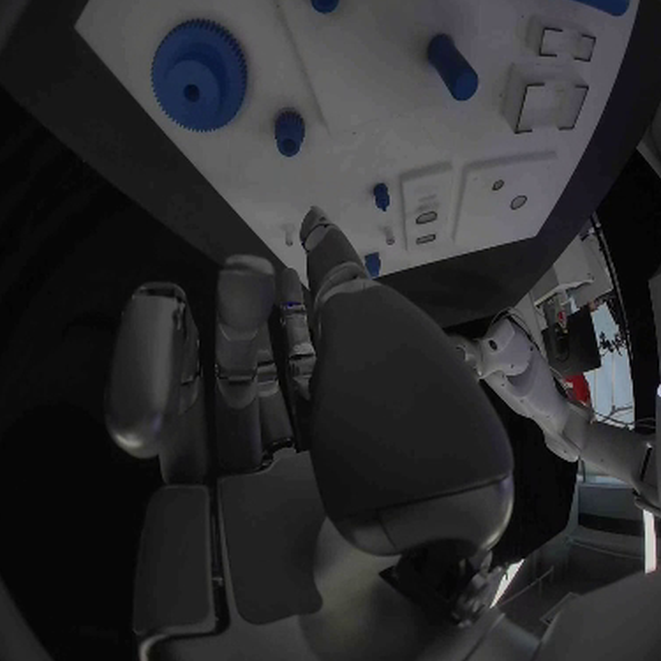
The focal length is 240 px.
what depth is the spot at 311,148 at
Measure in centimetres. 16.7 cm
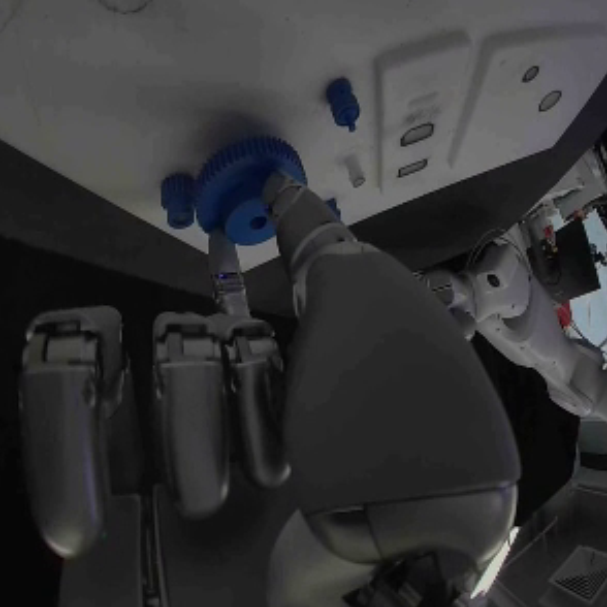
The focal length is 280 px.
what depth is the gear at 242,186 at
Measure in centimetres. 14.1 cm
